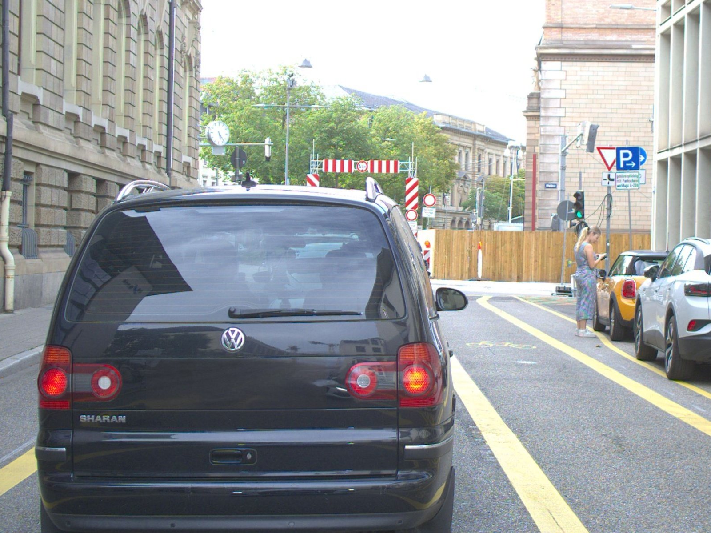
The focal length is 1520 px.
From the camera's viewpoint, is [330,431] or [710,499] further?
[710,499]

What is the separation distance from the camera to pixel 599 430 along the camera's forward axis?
12.3 metres

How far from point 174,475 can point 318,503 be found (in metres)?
0.56

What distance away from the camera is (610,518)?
331 inches

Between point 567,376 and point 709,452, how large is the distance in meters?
5.85

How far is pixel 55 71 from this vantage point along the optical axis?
29.2 metres

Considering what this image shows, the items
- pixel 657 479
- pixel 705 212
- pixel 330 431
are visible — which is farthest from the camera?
pixel 705 212

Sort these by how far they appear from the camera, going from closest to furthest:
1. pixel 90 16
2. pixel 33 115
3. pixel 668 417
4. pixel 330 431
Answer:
pixel 330 431, pixel 668 417, pixel 33 115, pixel 90 16

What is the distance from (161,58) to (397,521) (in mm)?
38253

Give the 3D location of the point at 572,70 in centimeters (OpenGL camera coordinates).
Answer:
(915, 820, -6414)

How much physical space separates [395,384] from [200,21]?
4497 cm

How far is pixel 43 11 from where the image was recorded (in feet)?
95.4

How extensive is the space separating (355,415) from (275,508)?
1.58 feet

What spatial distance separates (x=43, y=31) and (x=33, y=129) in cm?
323

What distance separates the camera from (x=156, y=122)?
43.0m

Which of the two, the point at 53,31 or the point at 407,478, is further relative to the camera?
the point at 53,31

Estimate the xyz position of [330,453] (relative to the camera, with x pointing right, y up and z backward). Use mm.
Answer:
(-94, -716, -5857)

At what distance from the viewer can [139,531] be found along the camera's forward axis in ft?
19.0

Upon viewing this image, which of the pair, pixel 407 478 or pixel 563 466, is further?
pixel 563 466

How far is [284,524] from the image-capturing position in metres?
5.72

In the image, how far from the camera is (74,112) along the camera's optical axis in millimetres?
31000

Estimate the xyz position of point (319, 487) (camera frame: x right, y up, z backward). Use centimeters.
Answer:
(-14, -83, -576)

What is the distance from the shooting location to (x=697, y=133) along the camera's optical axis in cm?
4053
